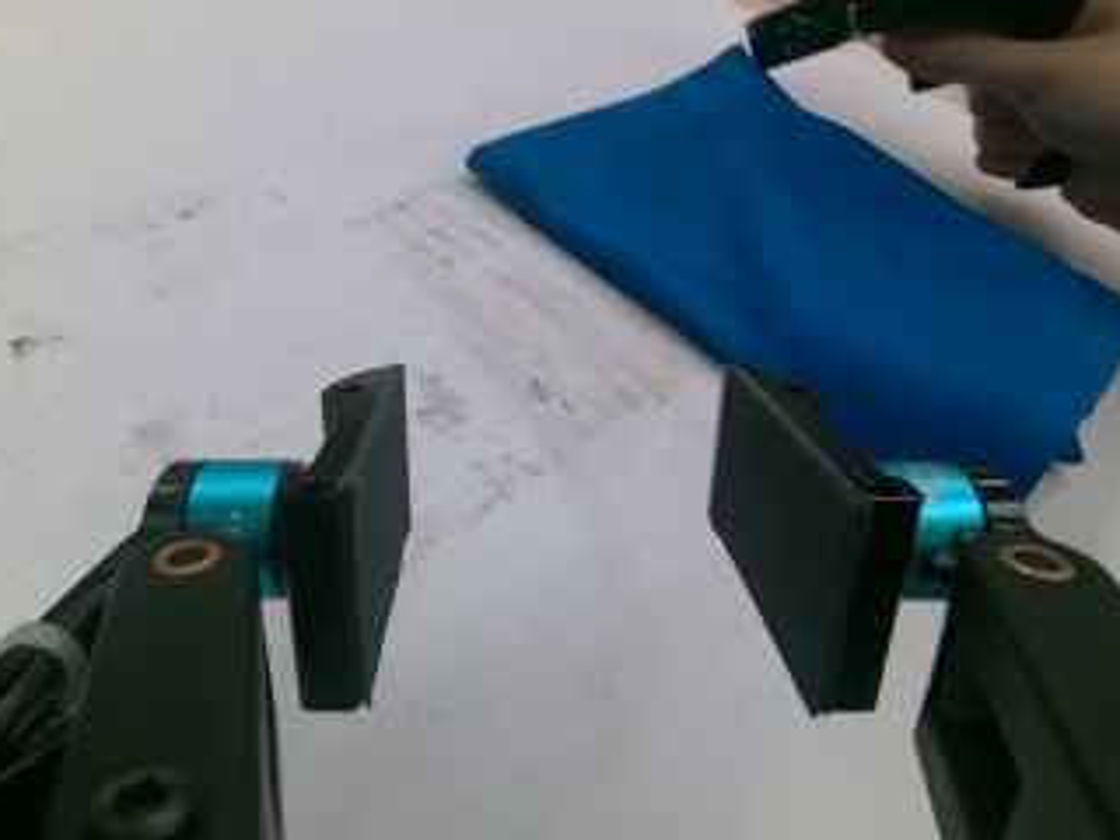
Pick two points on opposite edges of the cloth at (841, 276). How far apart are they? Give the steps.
Real span ~ 22.3 cm
Endpoints: (581, 112), (1079, 426)
Span in pixels = sqrt((1079 - 581)**2 + (426 - 112)**2) = 589 px
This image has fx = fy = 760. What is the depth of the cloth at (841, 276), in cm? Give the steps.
Distance from the camera = focal length * real span / span in pixels = 760 * 22.3 / 589 = 28.8 cm
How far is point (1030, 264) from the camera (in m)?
0.310
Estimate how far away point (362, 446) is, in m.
0.087
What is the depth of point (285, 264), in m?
0.252
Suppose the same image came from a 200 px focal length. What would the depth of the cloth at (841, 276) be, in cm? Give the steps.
Distance from the camera = focal length * real span / span in pixels = 200 * 22.3 / 589 = 7.6 cm
